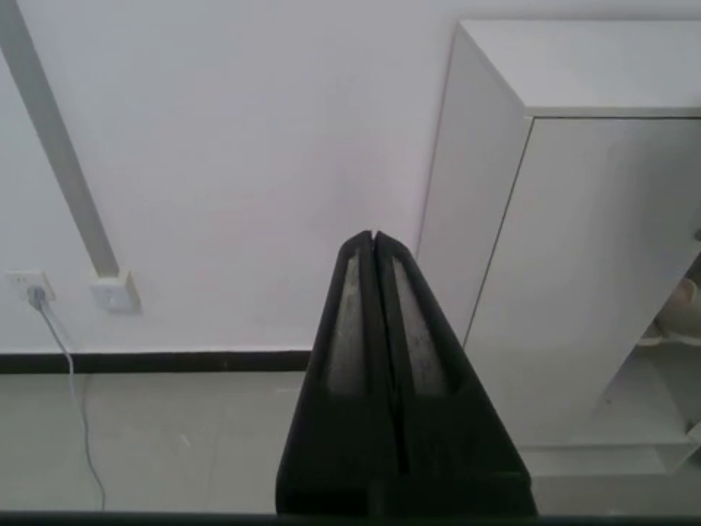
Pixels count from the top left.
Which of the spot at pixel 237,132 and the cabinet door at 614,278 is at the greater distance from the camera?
That's the spot at pixel 237,132.
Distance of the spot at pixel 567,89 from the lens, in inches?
That's 16 in.
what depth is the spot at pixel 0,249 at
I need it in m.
I'd estimate 0.74 m.
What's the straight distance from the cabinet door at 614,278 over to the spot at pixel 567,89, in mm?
My estimate is 218 mm.
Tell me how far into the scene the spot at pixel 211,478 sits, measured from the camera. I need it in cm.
Its depth is about 84 cm.
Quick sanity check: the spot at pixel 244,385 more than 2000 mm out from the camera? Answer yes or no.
No.
